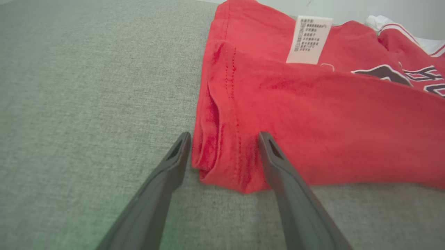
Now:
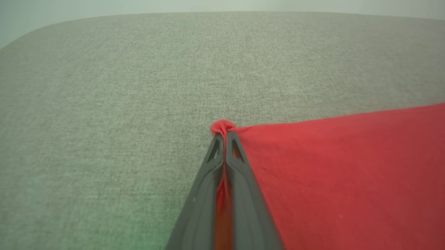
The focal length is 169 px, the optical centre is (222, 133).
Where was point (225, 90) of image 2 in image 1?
[201, 32]
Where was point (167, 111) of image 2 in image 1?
[158, 36]
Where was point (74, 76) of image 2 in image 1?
[90, 15]
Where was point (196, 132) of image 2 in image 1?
[177, 46]
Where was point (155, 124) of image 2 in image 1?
[149, 40]
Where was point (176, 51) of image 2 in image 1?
[169, 12]
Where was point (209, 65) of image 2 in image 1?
[192, 20]
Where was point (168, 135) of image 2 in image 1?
[157, 45]
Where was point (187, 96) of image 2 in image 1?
[174, 31]
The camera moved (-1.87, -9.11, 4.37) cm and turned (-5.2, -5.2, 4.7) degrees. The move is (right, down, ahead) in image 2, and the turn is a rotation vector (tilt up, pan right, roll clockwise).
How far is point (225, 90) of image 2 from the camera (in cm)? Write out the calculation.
Match in image 1: (201, 32)
Lens distortion: small
Corrected for the turn = (201, 32) rotated by (5.2, 5.2, -4.7) degrees = (206, 13)
Parallax in y = 13 - 90 = -77 px
Pixels from centre = 13 - 133 = -120 px
Depth = (focal length * move down - pixels from centre * move ahead) / parallax = (169 * (-9.11) - (-120) * 4.37) / (-77) = (-1539.59 - (-524.4)) / (-77) = -1015.19 / (-77) = 13.2 cm
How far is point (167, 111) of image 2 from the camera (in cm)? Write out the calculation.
Match in image 1: (158, 36)
Lens distortion: small
Corrected for the turn = (158, 36) rotated by (5.2, 5.2, -4.7) degrees = (163, 23)
Parallax in y = 23 - 111 = -88 px
Pixels from centre = 23 - 133 = -110 px
Depth = (focal length * move down - pixels from centre * move ahead) / parallax = (169 * (-9.11) - (-110) * 4.37) / (-88) = (-1539.59 - (-480.7)) / (-88) = -1058.89 / (-88) = 12.0 cm
